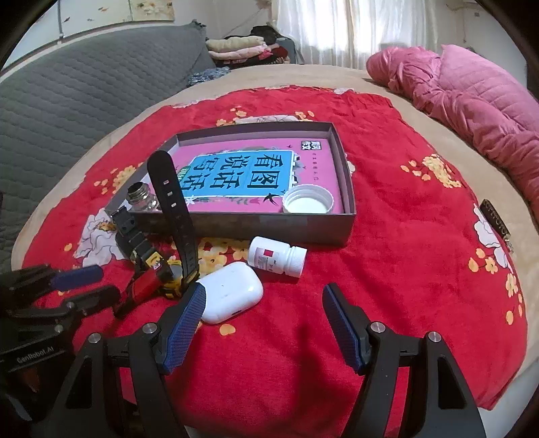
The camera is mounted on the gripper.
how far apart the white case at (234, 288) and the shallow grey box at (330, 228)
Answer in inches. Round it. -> 4
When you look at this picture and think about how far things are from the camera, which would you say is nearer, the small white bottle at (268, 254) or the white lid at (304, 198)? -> small white bottle
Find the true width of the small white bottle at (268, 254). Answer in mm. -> 25
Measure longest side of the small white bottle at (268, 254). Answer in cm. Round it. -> 5
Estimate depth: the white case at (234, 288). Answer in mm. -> 158
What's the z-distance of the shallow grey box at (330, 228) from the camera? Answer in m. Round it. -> 0.17
